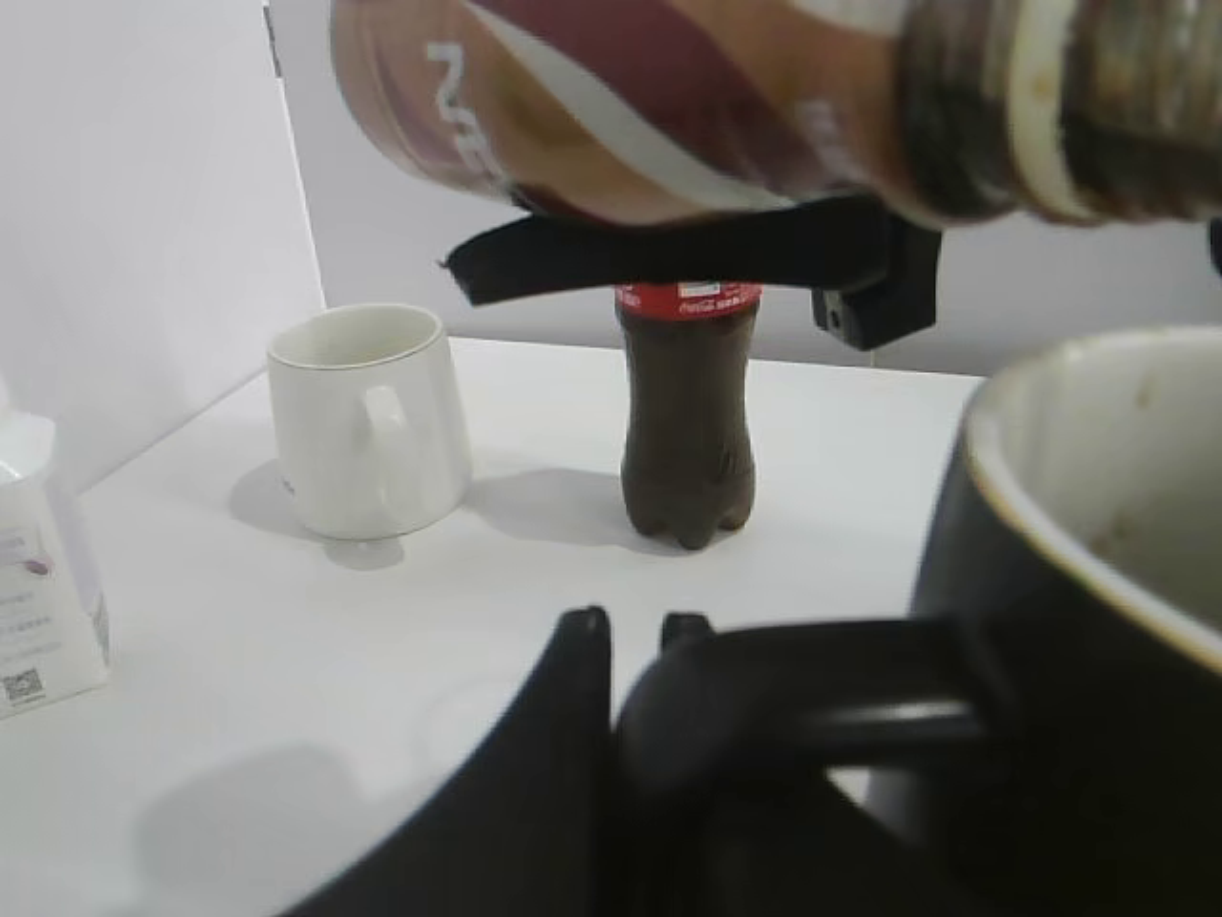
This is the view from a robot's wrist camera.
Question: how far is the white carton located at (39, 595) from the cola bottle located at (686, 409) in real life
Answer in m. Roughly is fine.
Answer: I'd say 0.25 m.

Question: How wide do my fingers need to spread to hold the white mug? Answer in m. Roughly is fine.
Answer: It's about 0.09 m across.

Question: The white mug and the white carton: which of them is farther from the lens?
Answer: The white mug sits farther back.

